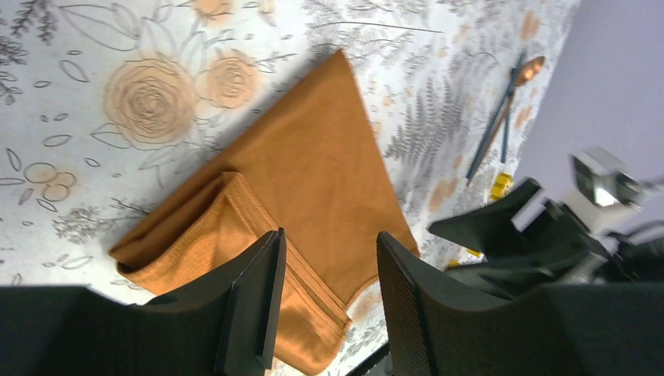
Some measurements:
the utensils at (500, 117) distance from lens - 499 millimeters
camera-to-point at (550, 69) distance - 629 millimeters
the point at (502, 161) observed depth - 604 millimeters
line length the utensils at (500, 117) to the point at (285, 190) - 413 millimeters
